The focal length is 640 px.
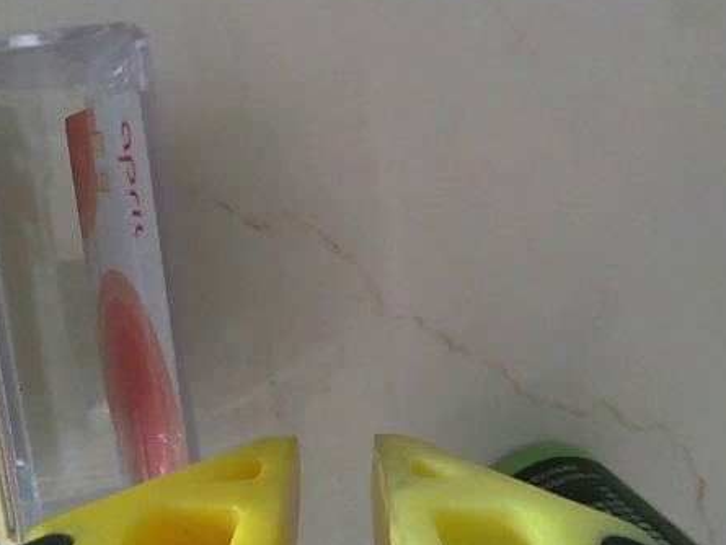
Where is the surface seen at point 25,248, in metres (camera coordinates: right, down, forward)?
(-0.085, -0.006, 0.156)

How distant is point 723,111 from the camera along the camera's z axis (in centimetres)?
18.7

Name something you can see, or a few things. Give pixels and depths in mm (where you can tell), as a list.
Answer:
- tray (39,57): 149 mm
- red-marked card (132,338)

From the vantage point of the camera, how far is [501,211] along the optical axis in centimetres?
17.9

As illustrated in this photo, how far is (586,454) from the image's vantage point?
19.8 cm

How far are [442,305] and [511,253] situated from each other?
0.95 inches

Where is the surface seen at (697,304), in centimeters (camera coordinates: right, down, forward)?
(10.0, 0.9, 19.7)

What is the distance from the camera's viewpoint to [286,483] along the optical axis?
0.251 feet

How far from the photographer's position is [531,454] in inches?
7.51

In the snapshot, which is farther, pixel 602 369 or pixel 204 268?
pixel 602 369

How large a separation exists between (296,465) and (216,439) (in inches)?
3.68

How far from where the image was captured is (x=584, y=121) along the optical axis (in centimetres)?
17.9

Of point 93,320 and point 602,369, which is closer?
point 93,320

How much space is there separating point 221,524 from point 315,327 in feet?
0.343

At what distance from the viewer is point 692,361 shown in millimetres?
200

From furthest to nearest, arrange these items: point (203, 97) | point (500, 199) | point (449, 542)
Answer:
point (500, 199), point (203, 97), point (449, 542)

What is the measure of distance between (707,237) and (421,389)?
3.77 inches

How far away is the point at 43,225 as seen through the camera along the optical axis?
156 mm
